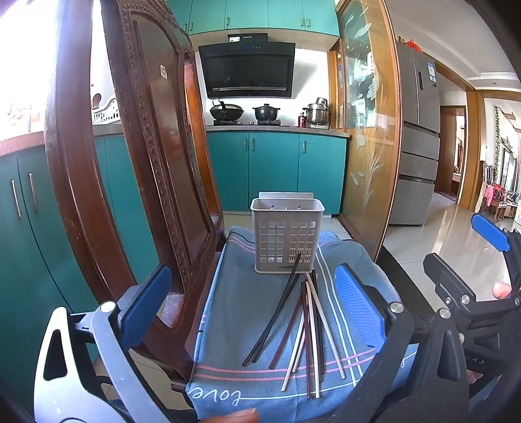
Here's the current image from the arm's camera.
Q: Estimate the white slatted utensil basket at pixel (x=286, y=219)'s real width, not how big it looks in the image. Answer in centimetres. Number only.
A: 13
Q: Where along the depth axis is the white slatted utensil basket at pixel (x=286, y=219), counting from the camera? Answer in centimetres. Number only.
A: 37
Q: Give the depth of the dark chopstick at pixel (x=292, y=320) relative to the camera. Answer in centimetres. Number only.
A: 29
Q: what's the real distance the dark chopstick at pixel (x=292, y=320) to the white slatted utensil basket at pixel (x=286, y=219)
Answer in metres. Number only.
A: 0.18
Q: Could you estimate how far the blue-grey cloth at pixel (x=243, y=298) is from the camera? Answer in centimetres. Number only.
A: 34
